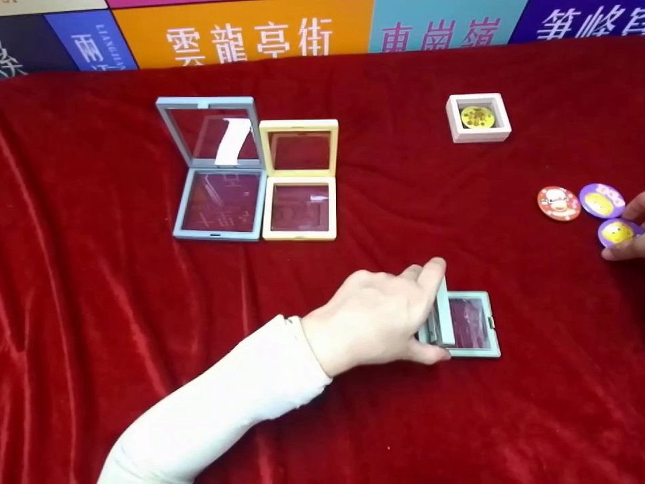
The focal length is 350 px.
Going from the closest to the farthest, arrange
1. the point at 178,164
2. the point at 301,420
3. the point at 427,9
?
the point at 301,420
the point at 178,164
the point at 427,9

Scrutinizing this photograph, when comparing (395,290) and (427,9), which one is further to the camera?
(427,9)

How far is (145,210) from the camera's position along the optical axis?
0.455 metres

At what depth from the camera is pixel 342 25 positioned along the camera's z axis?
0.558 metres

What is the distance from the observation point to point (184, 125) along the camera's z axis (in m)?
0.513

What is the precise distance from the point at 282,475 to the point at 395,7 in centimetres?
62.4

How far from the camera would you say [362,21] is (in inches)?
21.79

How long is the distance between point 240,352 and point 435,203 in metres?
0.304

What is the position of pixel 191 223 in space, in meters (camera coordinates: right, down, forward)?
(-0.167, -0.024, 0.439)

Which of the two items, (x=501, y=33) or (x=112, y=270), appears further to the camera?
(x=501, y=33)

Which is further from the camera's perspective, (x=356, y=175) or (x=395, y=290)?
(x=356, y=175)

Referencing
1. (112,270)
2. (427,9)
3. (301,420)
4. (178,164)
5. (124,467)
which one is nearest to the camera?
(124,467)

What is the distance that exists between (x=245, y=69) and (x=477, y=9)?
36.2 cm

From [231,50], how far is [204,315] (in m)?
0.437

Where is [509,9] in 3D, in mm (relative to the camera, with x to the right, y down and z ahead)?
(278, -346, 558)

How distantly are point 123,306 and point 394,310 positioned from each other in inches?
12.20

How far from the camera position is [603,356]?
1.267 feet

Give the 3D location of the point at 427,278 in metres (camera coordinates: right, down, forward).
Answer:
(0.093, 0.033, 0.324)

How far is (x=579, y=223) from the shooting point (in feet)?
1.489

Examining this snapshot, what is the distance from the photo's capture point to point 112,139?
1.656 ft

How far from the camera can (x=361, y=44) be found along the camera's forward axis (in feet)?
1.919

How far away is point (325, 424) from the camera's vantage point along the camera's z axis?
350 millimetres

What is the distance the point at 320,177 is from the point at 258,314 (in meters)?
0.195
